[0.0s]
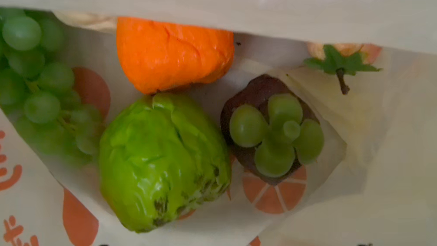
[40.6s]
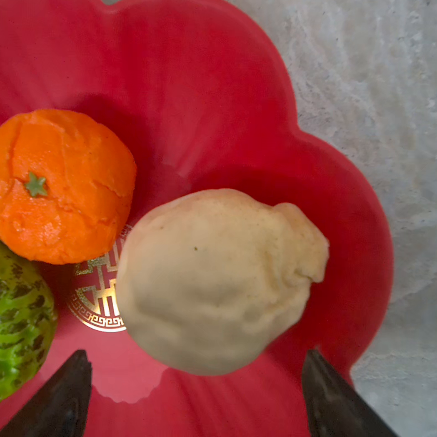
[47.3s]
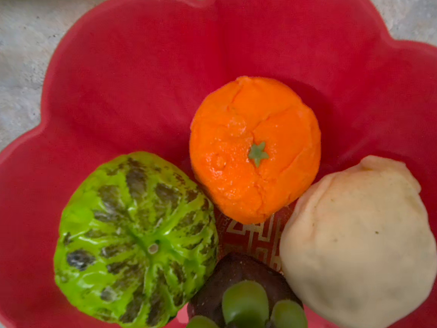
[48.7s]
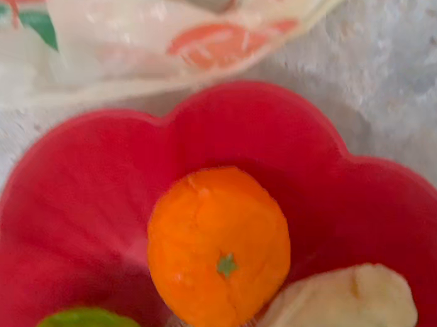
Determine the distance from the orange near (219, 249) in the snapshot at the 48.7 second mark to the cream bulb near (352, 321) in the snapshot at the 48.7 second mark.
2 in
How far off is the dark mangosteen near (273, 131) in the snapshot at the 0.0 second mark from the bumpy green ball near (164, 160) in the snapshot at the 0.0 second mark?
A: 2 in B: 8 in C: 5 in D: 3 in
A
